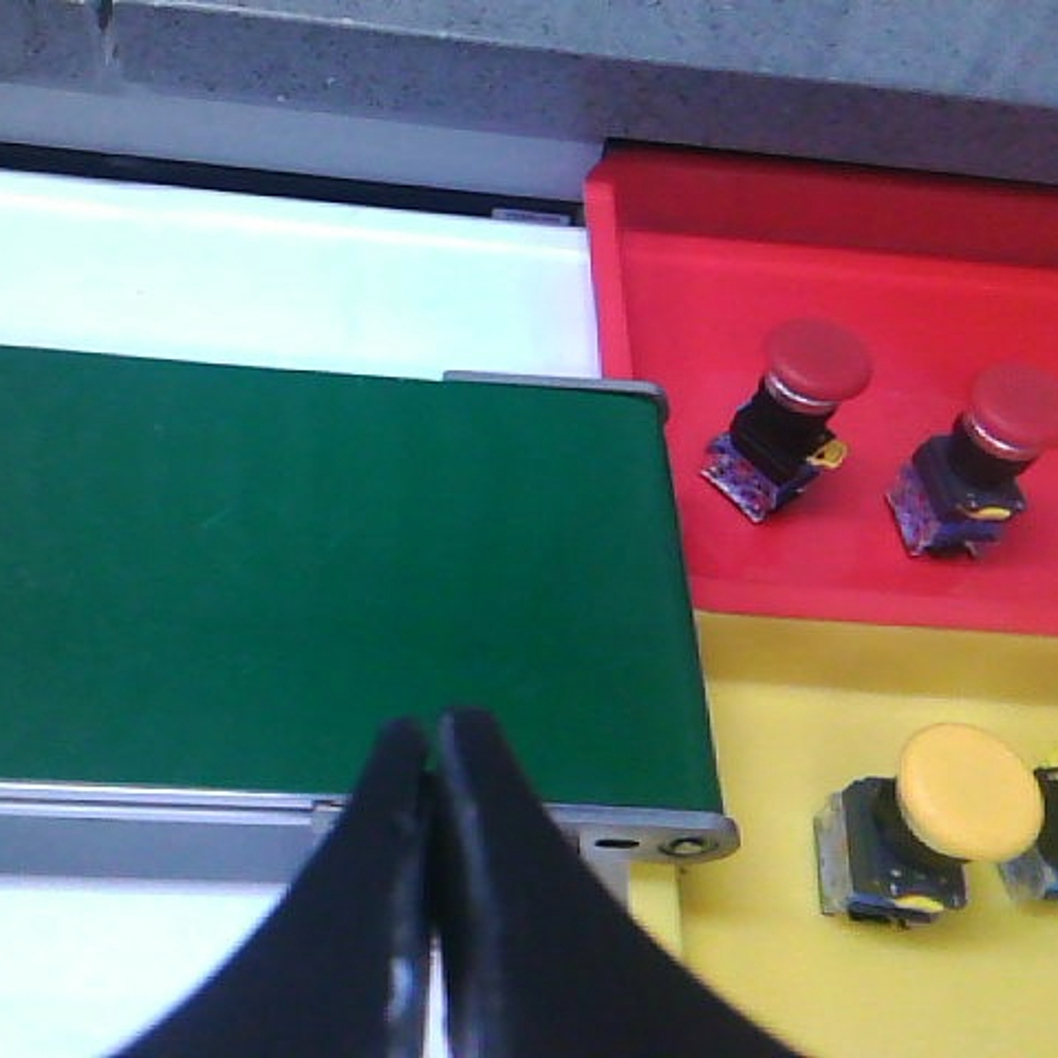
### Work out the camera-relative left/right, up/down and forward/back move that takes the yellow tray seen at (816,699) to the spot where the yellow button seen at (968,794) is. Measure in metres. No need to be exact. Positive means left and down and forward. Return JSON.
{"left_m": 0.00, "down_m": 0.01, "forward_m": -0.10}

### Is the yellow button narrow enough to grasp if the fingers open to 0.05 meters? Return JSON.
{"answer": true}

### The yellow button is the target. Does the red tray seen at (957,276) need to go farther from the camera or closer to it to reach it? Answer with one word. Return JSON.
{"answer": "closer"}

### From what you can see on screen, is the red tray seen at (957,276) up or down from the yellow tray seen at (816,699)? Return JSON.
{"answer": "up"}

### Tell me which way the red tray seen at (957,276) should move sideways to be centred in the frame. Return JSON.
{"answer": "left"}

